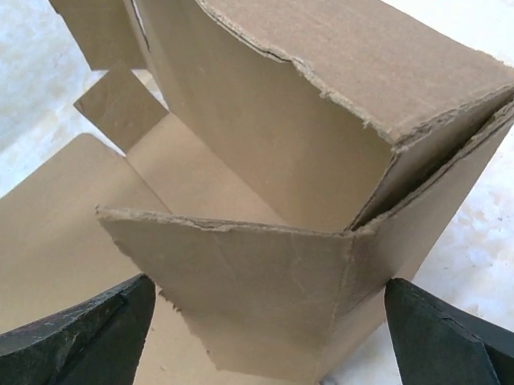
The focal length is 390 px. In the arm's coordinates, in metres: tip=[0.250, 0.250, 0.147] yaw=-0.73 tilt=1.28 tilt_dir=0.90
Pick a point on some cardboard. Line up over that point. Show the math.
Cardboard: pixel (37, 255)
Going straight down, the gripper lands at: (265, 289)
Gap right in the picture ~ -0.222 m
Gap up in the picture ~ 0.075 m
Picture right, in the arm's axes = (cos(yaw), sin(yaw)) = (cos(-0.73), sin(-0.73)) = (0.745, -0.667)
Picture up, in the arm's axes = (-sin(yaw), cos(yaw)) = (0.667, 0.745)
Move = gap right * picture right + gap up * picture up = -0.222 * (0.745, -0.667) + 0.075 * (0.667, 0.745) = (-0.115, 0.204) m
Goal = tip + move = (0.250, 0.250) + (-0.115, 0.204) = (0.135, 0.454) m
Distance to move = sqrt((-0.115)**2 + 0.204**2) = 0.234 m
Lined up before the move (within 0.02 m)? 0.234 >= 0.02, so no
